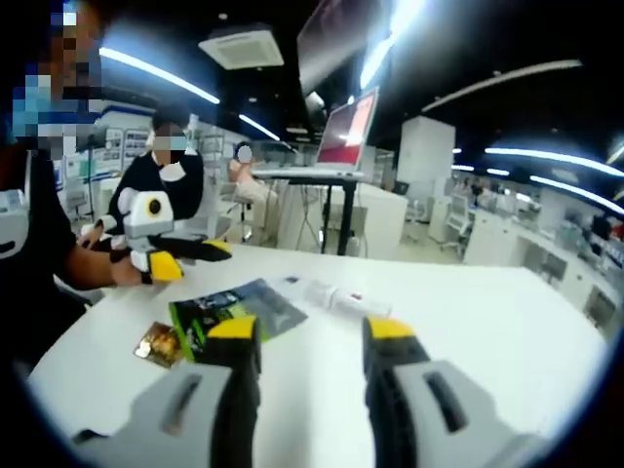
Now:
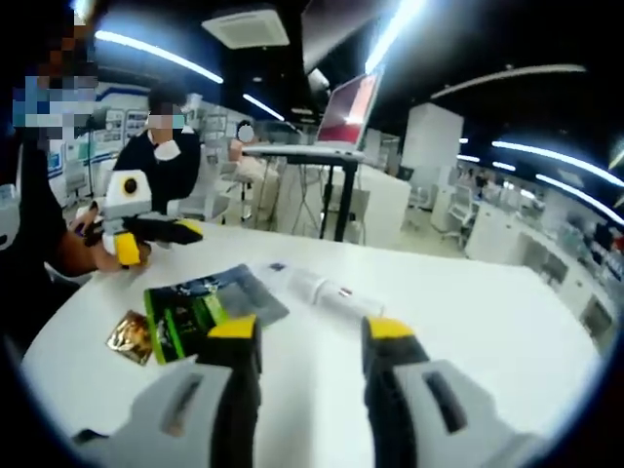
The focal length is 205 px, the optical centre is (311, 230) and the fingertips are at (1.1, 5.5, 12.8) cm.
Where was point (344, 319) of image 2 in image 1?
[356, 321]
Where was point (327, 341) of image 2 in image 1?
[340, 342]
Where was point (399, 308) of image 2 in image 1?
[404, 310]
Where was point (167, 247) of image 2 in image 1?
[192, 264]
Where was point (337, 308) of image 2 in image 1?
[349, 312]
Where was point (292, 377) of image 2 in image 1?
[303, 379]
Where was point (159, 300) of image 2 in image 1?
[184, 312]
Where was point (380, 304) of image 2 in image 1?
[388, 306]
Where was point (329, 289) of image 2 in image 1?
[341, 296]
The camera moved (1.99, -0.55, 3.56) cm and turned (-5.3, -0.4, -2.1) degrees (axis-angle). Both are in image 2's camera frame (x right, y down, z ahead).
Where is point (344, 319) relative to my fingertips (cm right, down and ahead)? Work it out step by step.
Match in image 1: (356, 321)
Lens distortion: too large to triangulate
Depth by eye: about 22.4 cm
Right of the camera: about 3.9 cm
Down from the camera: about 10.5 cm
From the fingertips = (right, down, depth) - fingertips = (3.9, 10.5, 22.4) - (1.1, 5.5, 12.8) = (2.8, 5.0, 9.6) cm
Between the fingers? no
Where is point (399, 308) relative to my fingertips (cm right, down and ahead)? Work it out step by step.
Match in image 1: (404, 310)
Lens distortion: too large to triangulate
Depth by eye: about 25.3 cm
Right of the camera: about 12.3 cm
Down from the camera: about 10.9 cm
From the fingertips = (right, down, depth) - fingertips = (12.3, 10.9, 25.3) - (1.1, 5.5, 12.8) = (11.2, 5.4, 12.5) cm
Between the fingers? no
